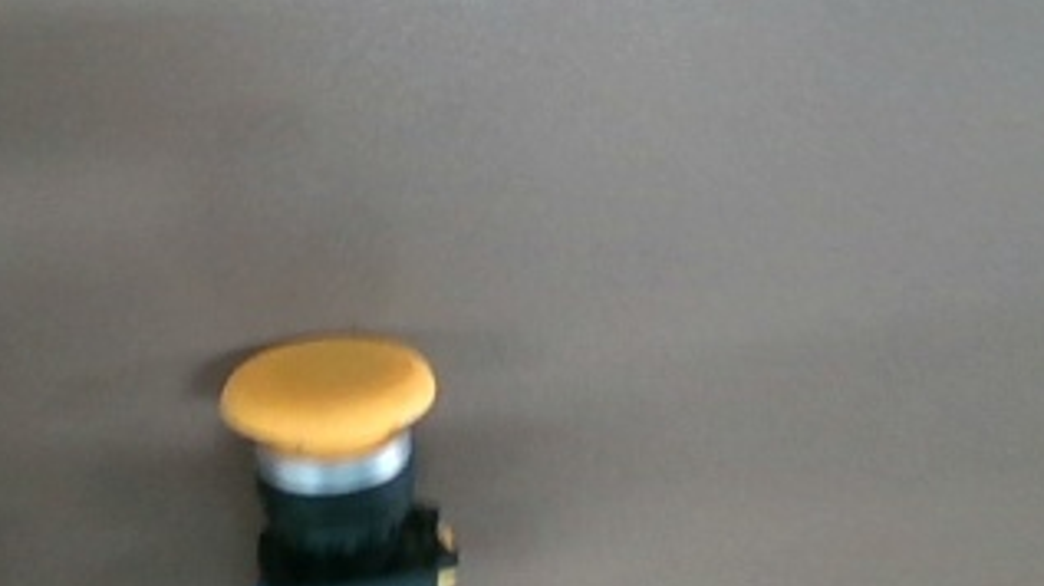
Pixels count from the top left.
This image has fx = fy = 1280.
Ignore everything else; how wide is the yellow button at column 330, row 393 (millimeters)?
39 mm.

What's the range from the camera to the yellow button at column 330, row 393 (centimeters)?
23.6 cm.

